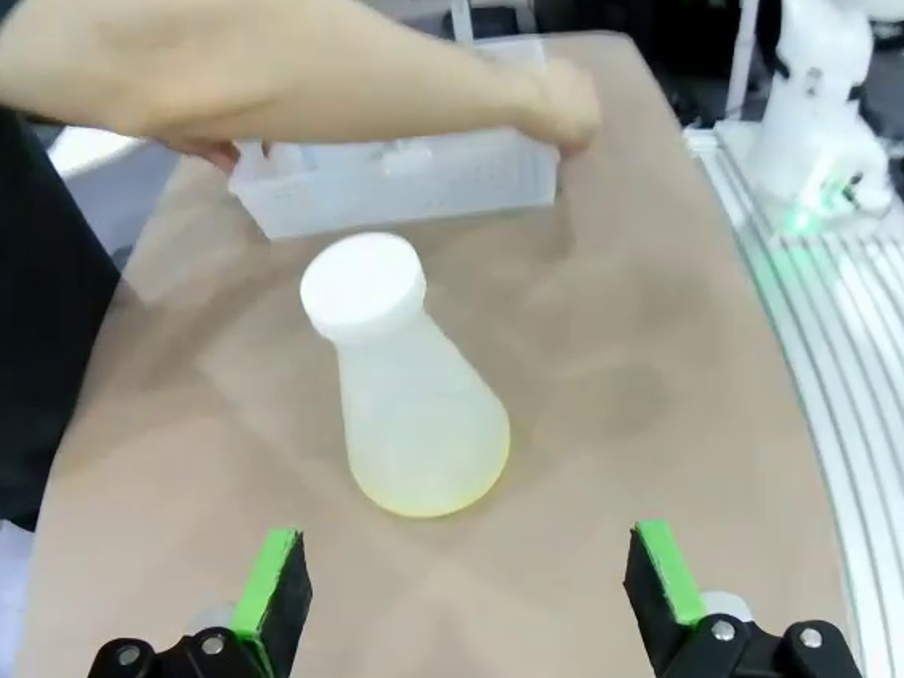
The physical width of the white cap @ (x=364, y=286) comes out to 51 mm.
Out of the perforated basket and the white cap @ (x=364, y=286), closest to the camera is the white cap.
